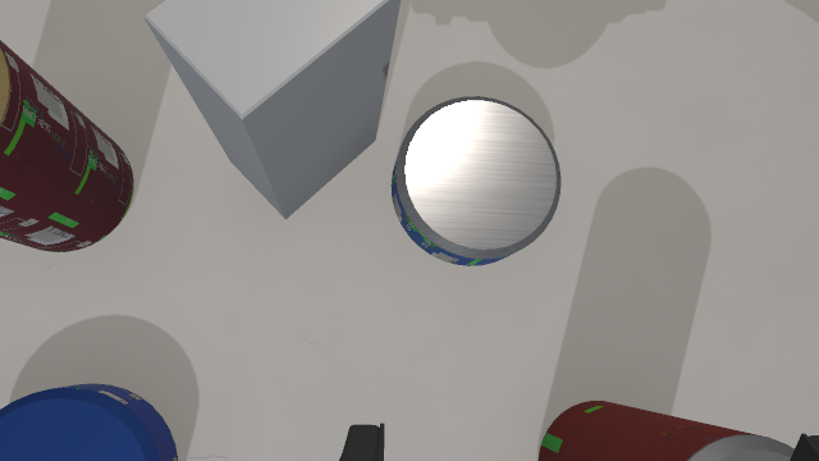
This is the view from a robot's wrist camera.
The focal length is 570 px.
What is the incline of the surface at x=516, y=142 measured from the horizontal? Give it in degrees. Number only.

0

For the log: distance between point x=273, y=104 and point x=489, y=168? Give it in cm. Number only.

14

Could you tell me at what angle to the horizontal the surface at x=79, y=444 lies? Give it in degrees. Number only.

0

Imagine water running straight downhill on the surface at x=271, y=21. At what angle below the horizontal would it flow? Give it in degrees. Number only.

0

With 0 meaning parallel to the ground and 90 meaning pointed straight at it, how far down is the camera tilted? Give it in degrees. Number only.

77

